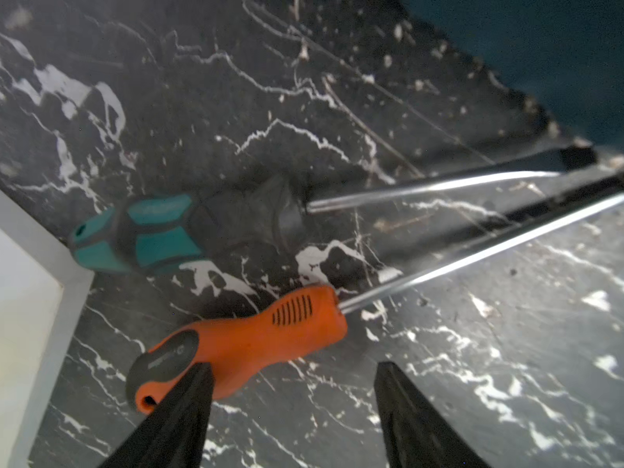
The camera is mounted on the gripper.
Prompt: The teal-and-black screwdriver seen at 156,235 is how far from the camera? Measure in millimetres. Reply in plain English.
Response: Estimated at 85 mm.

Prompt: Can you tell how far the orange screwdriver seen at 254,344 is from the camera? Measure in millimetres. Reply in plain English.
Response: 96 mm or so.

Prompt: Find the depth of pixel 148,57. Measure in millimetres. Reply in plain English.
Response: Around 97 mm.

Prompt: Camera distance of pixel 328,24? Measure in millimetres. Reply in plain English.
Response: It's about 85 mm away.

